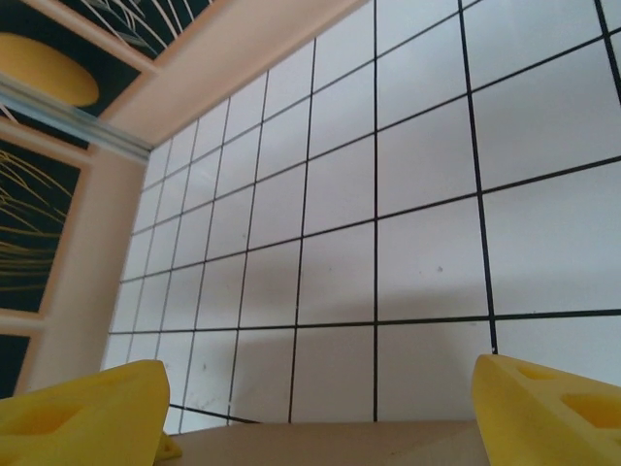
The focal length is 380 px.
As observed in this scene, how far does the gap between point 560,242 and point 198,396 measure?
17.15 inches

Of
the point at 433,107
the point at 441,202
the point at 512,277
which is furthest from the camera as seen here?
the point at 433,107

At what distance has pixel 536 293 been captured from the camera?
0.262 meters

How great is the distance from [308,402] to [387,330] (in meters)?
0.110

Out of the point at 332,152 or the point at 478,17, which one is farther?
the point at 332,152

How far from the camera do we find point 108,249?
0.805 meters

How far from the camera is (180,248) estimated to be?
0.634 metres

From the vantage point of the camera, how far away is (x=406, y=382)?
0.308 metres

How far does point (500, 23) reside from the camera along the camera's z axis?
0.342 meters

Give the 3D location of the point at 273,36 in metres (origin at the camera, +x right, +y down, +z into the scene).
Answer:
(-0.057, -0.308, 0.585)

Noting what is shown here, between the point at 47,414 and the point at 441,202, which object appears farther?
the point at 441,202

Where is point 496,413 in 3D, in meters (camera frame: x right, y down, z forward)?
(0.040, 0.038, 0.082)

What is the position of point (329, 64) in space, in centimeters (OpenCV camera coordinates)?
(2.5, -22.5, 49.7)

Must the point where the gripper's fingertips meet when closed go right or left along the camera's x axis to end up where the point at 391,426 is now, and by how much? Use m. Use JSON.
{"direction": "right", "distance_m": 0.058}

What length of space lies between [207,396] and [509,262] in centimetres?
38.2

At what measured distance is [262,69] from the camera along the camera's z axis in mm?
617

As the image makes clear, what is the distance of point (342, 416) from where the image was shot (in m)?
0.338

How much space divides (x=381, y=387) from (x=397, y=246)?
0.123m

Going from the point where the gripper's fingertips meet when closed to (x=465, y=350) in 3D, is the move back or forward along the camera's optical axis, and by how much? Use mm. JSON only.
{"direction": "forward", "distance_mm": 190}

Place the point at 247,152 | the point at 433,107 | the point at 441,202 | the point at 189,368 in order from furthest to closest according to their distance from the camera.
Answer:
the point at 247,152, the point at 189,368, the point at 433,107, the point at 441,202

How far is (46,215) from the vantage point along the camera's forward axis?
2.449 feet

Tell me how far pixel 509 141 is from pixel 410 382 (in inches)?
8.23

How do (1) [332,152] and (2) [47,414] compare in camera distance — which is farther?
(1) [332,152]

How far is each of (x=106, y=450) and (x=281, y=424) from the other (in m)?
0.336

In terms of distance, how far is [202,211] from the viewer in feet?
2.035

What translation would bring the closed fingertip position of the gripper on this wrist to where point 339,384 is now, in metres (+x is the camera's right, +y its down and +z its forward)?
(0.024, 0.101, 0.257)

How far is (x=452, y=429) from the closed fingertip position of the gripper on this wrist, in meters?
0.192
